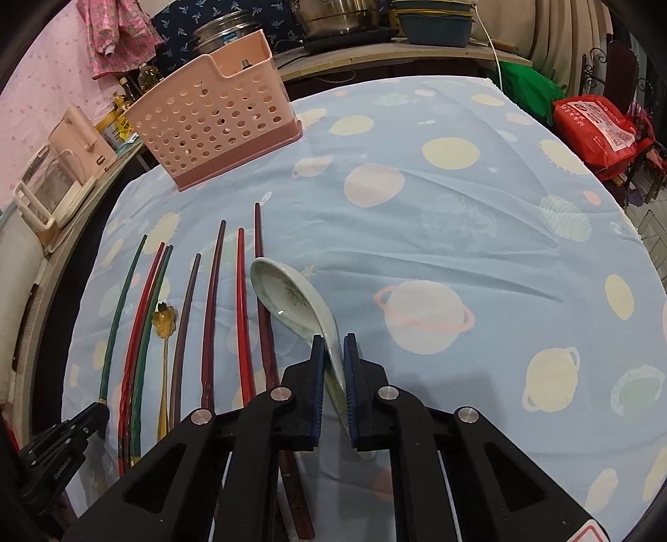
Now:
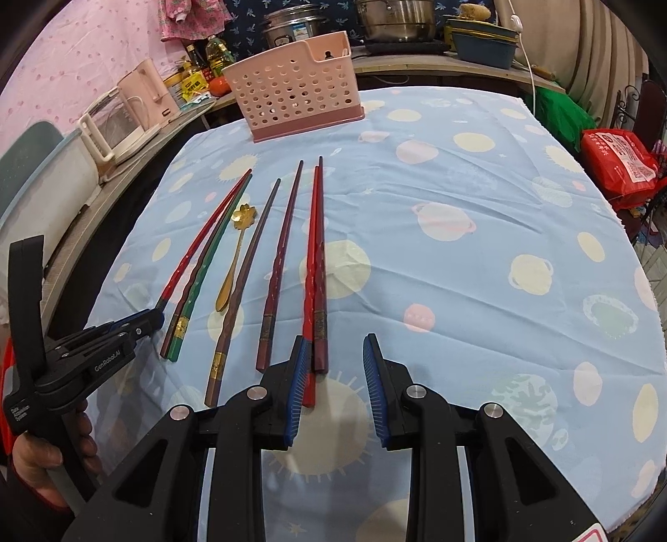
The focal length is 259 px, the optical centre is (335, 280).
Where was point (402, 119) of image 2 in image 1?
[349, 131]
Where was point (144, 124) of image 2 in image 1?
[81, 177]
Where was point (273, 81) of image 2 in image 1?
[180, 114]
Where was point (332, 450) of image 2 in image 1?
out of view
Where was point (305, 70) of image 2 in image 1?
[214, 92]
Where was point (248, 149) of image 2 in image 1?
[172, 203]
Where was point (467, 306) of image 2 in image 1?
hidden
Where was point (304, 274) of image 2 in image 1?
hidden
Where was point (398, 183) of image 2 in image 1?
[350, 249]
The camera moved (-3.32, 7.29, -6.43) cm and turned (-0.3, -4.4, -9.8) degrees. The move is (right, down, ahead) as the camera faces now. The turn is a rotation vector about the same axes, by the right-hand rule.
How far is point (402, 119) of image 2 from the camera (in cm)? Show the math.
Match in image 1: (349, 131)
Lens distortion: too large to triangulate
Estimated depth ≈ 30.6 cm
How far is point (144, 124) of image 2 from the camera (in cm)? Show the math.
Match in image 1: (81, 177)
Lens distortion: too large to triangulate
Estimated depth ≈ 50.2 cm
